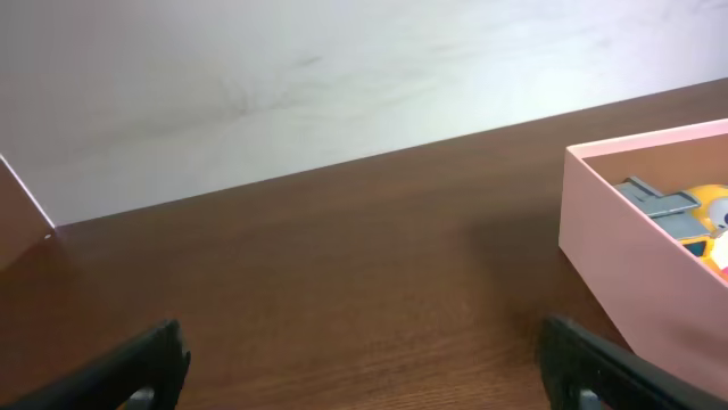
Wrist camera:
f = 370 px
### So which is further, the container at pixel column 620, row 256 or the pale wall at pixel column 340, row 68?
The farther one is the pale wall.

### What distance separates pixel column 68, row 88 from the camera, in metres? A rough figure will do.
0.55 m.

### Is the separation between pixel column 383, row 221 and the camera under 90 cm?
Yes

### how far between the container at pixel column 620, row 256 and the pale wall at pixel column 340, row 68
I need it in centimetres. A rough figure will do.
~45 cm

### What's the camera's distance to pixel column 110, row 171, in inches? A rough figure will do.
Somewhere near 24 in.

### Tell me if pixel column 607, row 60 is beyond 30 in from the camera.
No

